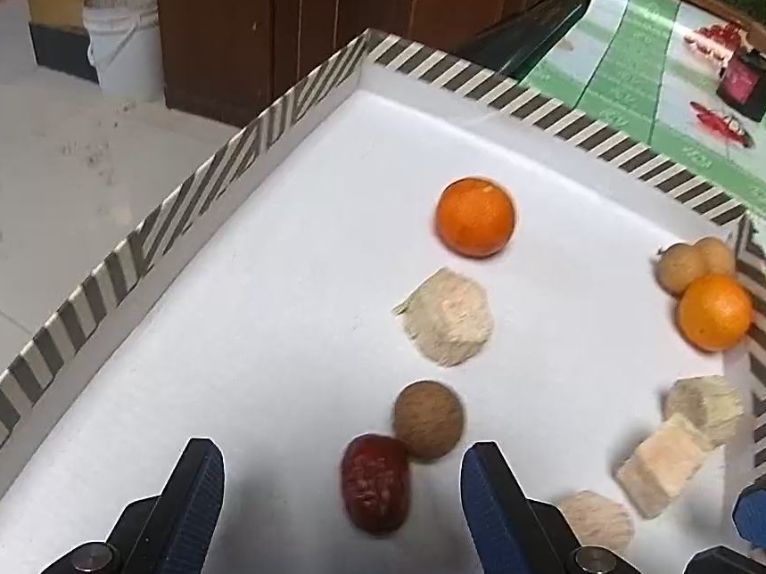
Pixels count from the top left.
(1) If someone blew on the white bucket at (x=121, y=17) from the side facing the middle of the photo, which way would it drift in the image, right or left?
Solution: Left
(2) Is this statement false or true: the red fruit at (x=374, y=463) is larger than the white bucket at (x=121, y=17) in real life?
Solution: False
